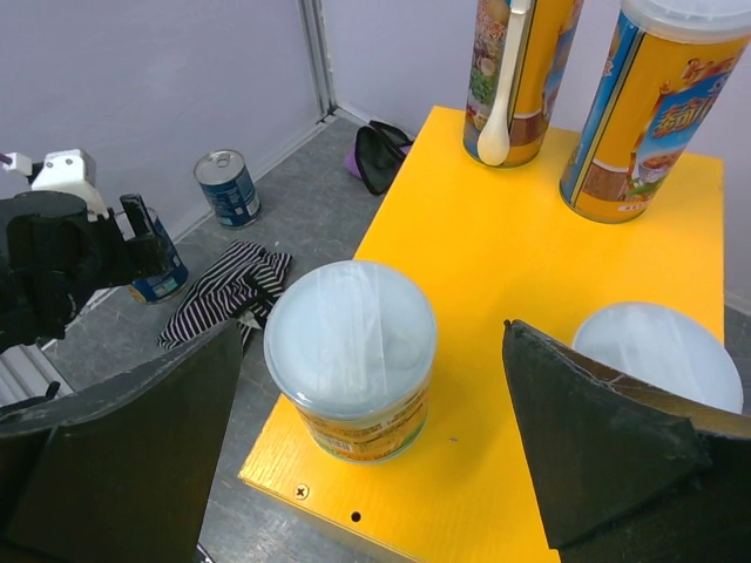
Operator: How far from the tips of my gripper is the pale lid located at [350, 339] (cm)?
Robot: 4.4 centimetres
